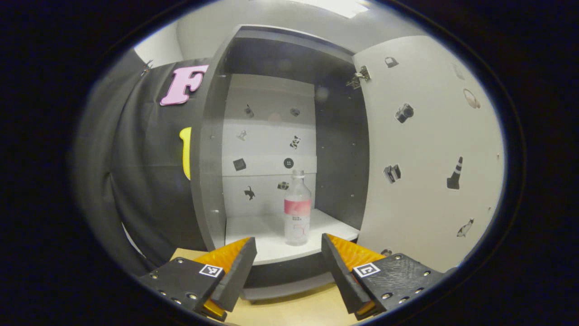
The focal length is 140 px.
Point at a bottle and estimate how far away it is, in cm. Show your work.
Position in the image: (297, 209)
Endpoints: (283, 208), (310, 208)
Size in the image = 310 − 283 = 27 px
Real size ≈ 6.2 cm
Depth = focal length × real size ÷ size in the image = 140 × 6.2 ÷ 27 = 32.1 cm
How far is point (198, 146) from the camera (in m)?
0.169
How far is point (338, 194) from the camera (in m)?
0.460
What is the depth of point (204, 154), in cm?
20.0
